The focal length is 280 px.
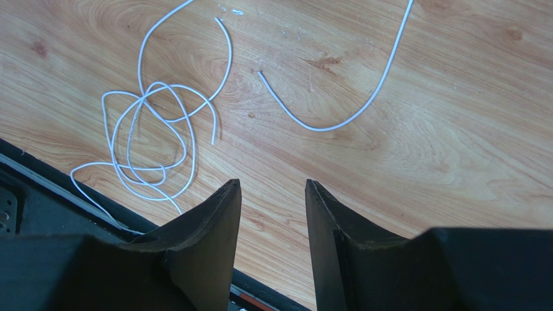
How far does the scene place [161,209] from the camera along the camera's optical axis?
0.27 metres

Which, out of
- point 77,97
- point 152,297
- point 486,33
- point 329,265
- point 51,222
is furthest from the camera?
point 51,222

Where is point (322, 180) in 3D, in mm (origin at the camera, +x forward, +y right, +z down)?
(221, 39, 21)

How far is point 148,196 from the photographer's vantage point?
0.890 feet

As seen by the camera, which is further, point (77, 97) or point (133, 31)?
point (77, 97)

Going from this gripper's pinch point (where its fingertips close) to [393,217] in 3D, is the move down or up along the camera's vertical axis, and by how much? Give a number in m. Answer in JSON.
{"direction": "down", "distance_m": 0.032}

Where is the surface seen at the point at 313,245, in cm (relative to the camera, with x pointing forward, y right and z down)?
(11.5, 1.7, 3.8)

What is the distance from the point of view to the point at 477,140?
185 millimetres

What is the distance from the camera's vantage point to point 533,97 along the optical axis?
6.73 inches

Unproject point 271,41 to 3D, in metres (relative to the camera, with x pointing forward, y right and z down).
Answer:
(0.202, -0.001, -0.082)

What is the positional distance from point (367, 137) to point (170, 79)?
164 mm

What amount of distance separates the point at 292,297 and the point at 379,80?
0.20 metres

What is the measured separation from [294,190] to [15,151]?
31.7 cm

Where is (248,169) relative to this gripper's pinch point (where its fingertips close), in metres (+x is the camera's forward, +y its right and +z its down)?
(0.085, -0.020, -0.005)

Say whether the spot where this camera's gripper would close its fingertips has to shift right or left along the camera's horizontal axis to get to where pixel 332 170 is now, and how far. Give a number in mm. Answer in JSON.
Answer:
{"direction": "right", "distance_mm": 47}

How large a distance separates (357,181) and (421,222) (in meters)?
0.06

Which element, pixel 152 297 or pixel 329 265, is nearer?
pixel 152 297

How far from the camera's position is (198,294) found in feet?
0.23

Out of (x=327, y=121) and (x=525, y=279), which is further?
(x=327, y=121)

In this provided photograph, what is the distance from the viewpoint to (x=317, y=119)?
20.9 centimetres

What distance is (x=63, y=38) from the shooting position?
0.25 m

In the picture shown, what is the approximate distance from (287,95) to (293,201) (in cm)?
8.7

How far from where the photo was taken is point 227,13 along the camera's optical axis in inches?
8.04

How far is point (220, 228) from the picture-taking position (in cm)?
9.6

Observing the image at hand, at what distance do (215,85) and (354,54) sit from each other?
0.11m

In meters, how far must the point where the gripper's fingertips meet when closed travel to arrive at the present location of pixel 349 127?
0.09

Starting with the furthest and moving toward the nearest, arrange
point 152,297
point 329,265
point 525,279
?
point 329,265 > point 152,297 > point 525,279
